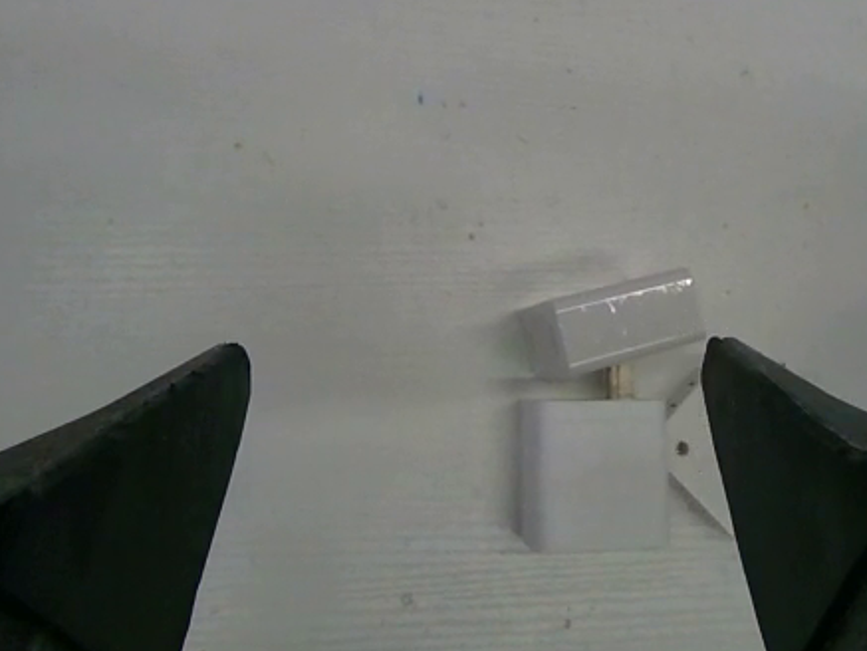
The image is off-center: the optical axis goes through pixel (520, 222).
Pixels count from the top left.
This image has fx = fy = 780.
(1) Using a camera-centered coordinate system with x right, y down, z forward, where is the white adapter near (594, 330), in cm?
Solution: (2.6, 3.8, 27.5)
